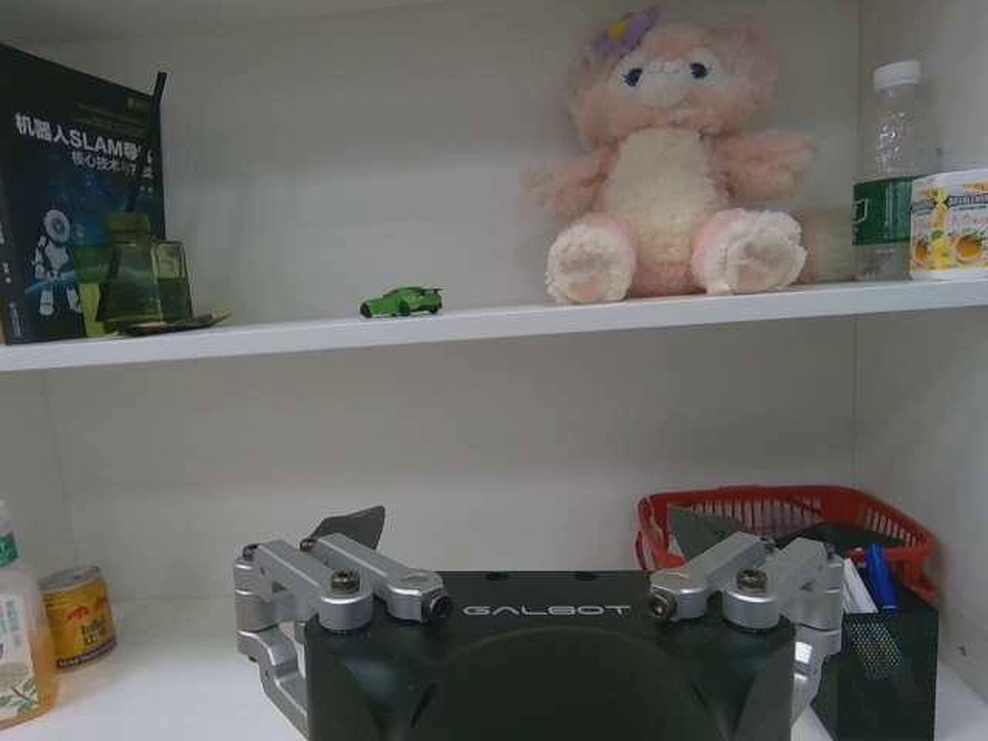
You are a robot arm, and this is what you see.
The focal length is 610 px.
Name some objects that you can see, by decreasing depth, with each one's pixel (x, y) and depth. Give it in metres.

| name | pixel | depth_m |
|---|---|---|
| red plastic basket | [775, 511] | 0.693 |
| gold drink can | [82, 630] | 0.633 |
| black book | [71, 141] | 0.582 |
| green glass bottle | [147, 278] | 0.582 |
| pink plush toy | [661, 108] | 0.537 |
| green toy car | [409, 301] | 0.513 |
| clear plastic bottle | [899, 148] | 0.504 |
| blue pen | [879, 570] | 0.498 |
| black mesh pen holder | [880, 686] | 0.451 |
| white yellow fruit container | [950, 210] | 0.449 |

